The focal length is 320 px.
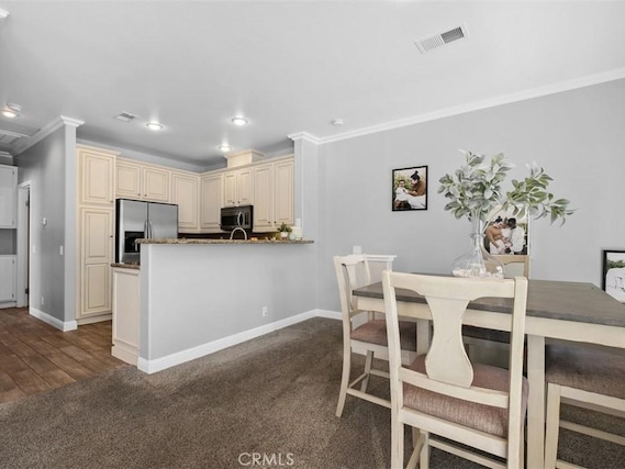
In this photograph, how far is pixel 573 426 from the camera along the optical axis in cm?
159

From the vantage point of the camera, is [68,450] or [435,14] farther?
[435,14]

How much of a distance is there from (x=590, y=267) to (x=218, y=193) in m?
4.96

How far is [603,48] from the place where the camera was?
7.87 feet

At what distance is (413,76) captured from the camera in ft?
9.23

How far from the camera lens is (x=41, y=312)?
441 cm

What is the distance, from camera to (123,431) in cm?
182

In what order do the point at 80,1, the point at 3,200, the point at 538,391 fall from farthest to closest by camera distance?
the point at 3,200 → the point at 80,1 → the point at 538,391

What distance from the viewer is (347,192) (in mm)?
4315

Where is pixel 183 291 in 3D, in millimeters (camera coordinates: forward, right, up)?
(2860, -1158, -514)

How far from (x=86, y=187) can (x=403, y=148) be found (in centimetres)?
409

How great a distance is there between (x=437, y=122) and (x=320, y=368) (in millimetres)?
2919

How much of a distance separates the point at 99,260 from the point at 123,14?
331cm

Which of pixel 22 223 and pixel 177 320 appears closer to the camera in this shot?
pixel 177 320

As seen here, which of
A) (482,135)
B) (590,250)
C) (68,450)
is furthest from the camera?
(482,135)

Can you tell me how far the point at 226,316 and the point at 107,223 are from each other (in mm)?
2479

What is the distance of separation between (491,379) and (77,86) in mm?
3945

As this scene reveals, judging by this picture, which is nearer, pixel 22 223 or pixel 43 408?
pixel 43 408

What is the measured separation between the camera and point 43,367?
274cm

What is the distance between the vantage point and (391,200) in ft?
12.9

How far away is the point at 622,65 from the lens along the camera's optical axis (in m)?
2.61

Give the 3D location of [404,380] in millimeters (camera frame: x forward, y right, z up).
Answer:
(1284, 372, -589)

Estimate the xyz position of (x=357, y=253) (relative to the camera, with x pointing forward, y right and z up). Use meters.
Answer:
(4.16, 0.59, -0.24)
